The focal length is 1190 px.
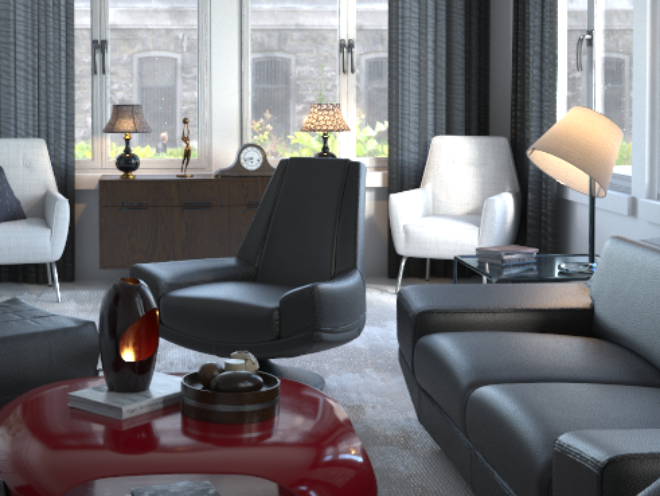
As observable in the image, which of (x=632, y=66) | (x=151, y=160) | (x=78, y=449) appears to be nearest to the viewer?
(x=78, y=449)

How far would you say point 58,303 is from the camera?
6.01 metres

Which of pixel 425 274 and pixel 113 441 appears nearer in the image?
pixel 113 441

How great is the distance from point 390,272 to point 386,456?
331cm

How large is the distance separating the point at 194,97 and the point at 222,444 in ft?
14.0

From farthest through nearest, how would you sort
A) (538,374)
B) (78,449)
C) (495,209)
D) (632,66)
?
1. (495,209)
2. (632,66)
3. (538,374)
4. (78,449)

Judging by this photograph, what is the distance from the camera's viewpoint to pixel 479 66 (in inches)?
271

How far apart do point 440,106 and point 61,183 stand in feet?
7.19

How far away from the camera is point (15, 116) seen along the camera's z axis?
6.50 m

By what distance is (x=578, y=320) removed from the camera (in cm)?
385

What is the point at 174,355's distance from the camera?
16.0 feet

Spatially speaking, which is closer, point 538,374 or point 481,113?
point 538,374

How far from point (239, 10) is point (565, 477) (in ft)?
15.6

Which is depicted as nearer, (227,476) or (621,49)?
(227,476)

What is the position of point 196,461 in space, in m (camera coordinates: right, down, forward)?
(-0.29, 0.46, 2.64)

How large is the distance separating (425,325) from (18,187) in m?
3.31

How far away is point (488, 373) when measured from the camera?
323cm

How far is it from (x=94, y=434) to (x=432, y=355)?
3.75ft

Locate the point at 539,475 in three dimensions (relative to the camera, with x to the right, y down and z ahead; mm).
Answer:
(428, 465, 2569)

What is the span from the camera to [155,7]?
6.66 metres

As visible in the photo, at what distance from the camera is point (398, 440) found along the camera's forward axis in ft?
12.4

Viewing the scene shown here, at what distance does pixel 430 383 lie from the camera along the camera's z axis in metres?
3.54

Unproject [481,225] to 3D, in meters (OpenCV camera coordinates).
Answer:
(0.76, -0.12, 6.16)
